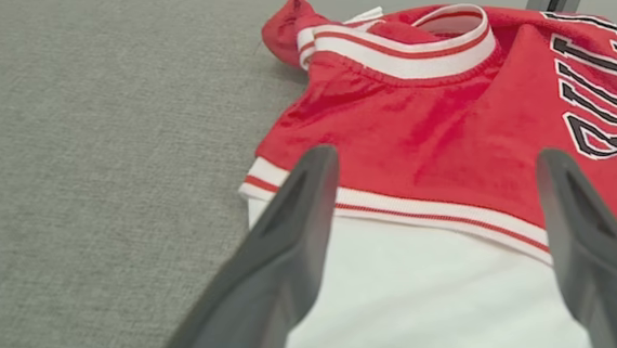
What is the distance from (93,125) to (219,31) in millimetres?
116

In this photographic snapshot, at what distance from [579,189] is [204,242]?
0.157 m

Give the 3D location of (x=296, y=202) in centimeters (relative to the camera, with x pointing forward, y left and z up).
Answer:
(9.1, 0.2, -0.5)

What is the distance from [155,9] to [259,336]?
34.1 centimetres

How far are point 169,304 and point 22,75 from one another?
0.547ft

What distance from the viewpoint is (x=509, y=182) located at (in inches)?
8.40

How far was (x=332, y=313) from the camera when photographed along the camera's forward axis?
179 mm

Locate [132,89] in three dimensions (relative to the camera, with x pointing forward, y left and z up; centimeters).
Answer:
(29.0, 8.4, 4.3)

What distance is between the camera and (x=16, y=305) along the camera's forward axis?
198 millimetres

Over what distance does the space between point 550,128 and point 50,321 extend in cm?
20.6

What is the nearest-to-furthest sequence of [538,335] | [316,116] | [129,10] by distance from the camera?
[538,335] → [316,116] → [129,10]

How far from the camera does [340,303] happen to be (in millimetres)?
182

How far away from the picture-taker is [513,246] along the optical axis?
18.8cm

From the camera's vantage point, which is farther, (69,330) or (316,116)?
(316,116)

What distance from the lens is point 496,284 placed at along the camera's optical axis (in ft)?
0.588

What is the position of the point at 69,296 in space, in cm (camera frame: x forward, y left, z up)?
(19.9, 7.4, -3.9)

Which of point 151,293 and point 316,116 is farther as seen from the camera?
point 316,116

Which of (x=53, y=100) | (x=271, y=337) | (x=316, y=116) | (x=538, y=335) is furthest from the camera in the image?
(x=53, y=100)

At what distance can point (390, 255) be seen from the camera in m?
0.194

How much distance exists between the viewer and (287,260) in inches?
3.23

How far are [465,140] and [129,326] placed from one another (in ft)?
0.470

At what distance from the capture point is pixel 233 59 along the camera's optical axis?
12.70 inches
